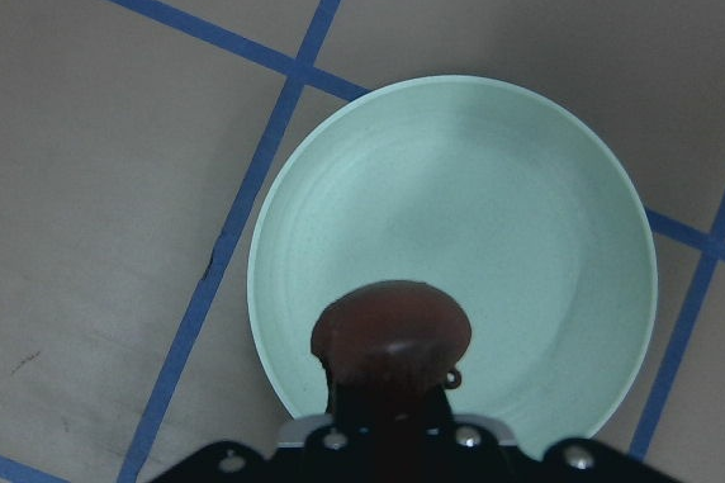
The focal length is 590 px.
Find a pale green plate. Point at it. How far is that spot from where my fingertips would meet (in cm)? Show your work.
Where the fingertips would meet: at (383, 391), depth ≈ 16.0 cm
Pale green plate: at (459, 184), depth ≈ 30.3 cm
Ahead = object depth - fingertip depth = 30.3 - 16.0 = 14.3 cm
Right of the fingertips ≈ 5.0 cm
Down from the fingertips ≈ -5.5 cm
Total distance = sqrt(ahead^2 + right^2 + down^2) = sqrt(14.3^2 + 5.0^2 + (-5.5)^2) = 16.1 cm
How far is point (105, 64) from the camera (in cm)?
29.8
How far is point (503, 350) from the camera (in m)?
0.302
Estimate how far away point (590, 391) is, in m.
0.291
